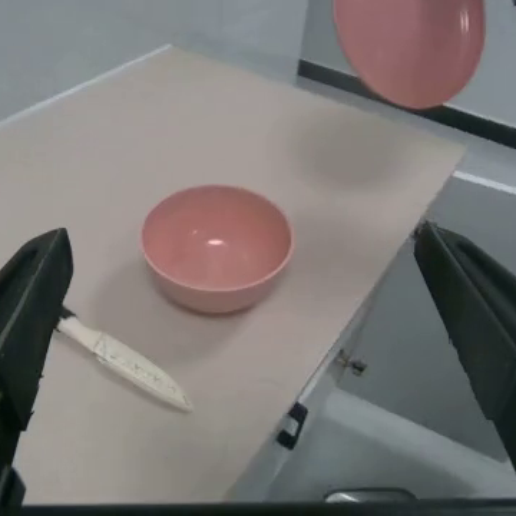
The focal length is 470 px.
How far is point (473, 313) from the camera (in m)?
0.10
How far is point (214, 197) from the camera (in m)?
0.50
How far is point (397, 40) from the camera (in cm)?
41.9
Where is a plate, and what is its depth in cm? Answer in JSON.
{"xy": [407, 52], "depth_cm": 42.0}
